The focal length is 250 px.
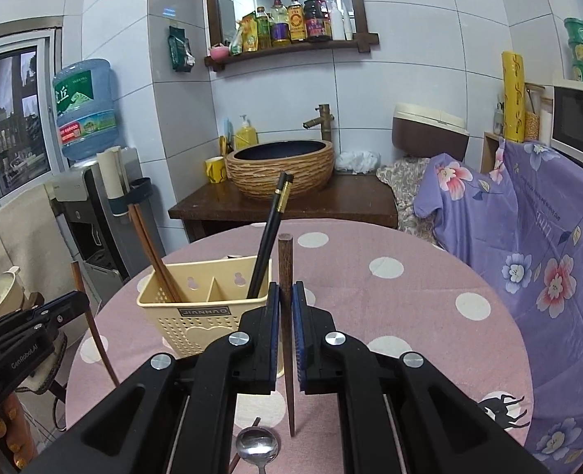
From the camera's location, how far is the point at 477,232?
54.8 centimetres

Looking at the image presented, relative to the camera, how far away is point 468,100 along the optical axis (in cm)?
77.2

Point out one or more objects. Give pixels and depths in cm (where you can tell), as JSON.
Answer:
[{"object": "purple floral cloth", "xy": [531, 240]}, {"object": "cream plastic utensil holder", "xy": [198, 313], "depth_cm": 22.4}, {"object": "steel spoon", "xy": [257, 445]}]

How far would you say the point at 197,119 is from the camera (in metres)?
0.970

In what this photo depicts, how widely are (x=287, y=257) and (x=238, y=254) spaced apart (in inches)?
18.22

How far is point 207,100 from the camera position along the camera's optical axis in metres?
1.014

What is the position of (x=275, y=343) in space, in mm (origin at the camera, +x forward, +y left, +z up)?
(86, 6, -38)

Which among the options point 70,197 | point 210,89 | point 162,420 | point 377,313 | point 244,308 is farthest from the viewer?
point 210,89

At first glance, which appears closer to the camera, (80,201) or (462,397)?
(462,397)

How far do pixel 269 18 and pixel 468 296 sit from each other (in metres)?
1.151

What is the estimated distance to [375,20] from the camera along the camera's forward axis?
2.326 feet

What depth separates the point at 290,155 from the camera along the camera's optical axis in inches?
39.89

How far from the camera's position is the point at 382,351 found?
312 millimetres

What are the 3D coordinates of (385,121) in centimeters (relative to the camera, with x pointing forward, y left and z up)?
(93.9, -40.2, 48.4)

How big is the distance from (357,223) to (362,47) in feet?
2.394

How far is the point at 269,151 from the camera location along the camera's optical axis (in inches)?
39.34

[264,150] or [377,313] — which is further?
[264,150]

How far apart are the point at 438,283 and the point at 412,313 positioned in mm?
96
